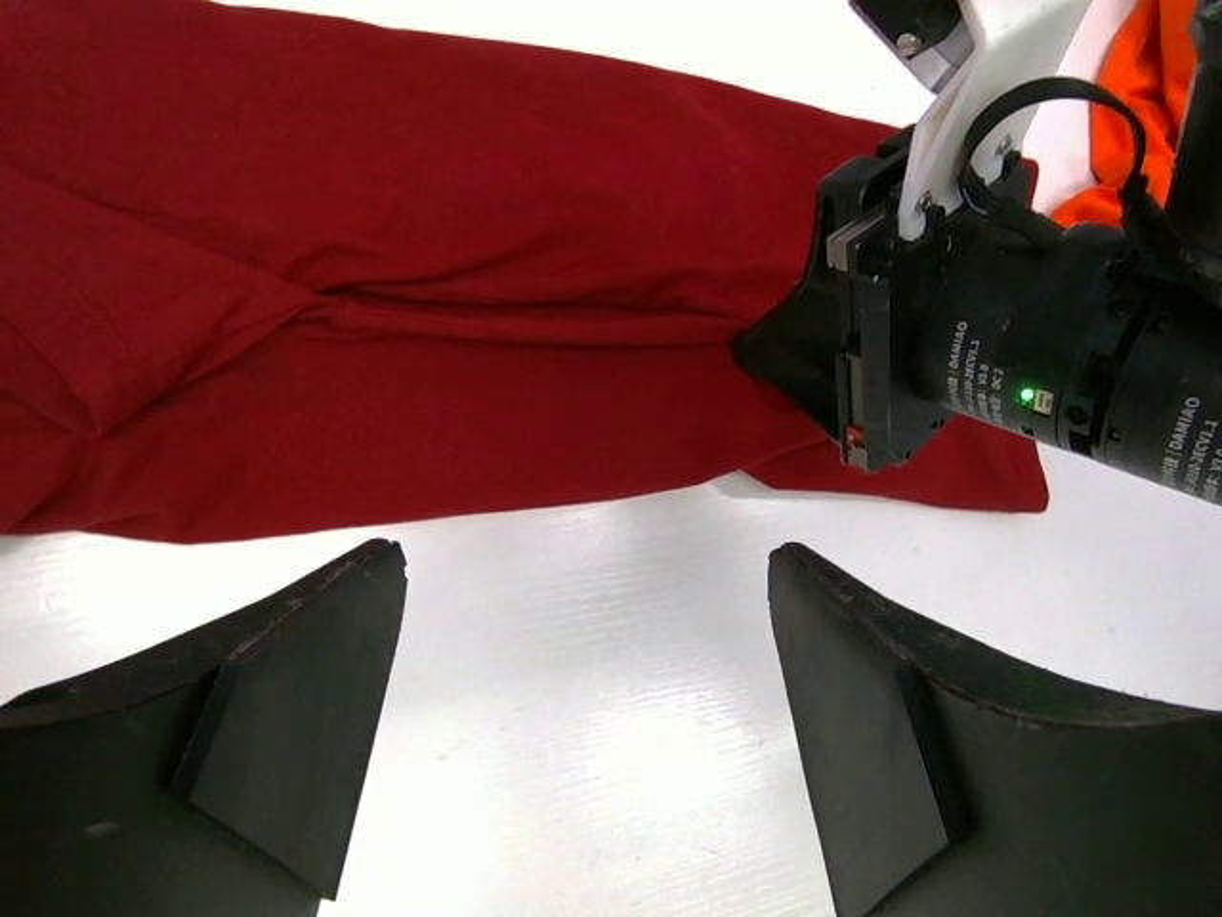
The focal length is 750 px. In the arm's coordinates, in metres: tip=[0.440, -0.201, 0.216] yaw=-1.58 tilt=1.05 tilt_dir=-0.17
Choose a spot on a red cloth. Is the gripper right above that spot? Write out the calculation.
Red cloth: pixel (337, 272)
Going straight down, the gripper lands at: (486, 561)
Offset right in the picture ≈ -0.069 m
Offset up in the picture ≈ 0.125 m
Picture right, in the arm's axes = (cos(yaw), sin(yaw)) = (cos(-1.58), sin(-1.58)) = (-0.009, -1.000)
Picture up, in the arm's axes = (-sin(yaw), cos(yaw)) = (1.000, -0.009)
Move = offset right × picture right + offset up × picture up = -0.069 × (-0.009, -1.000) + 0.125 × (1.000, -0.009) = (0.126, 0.068) m
Target = tip + move = (0.440, -0.201) + (0.126, 0.068) = (0.566, -0.133) m
Length of the move = √(0.126² + 0.068²) = 0.143 m
Lined up (within 0.02 m)? 0.143 ≥ 0.02, so no
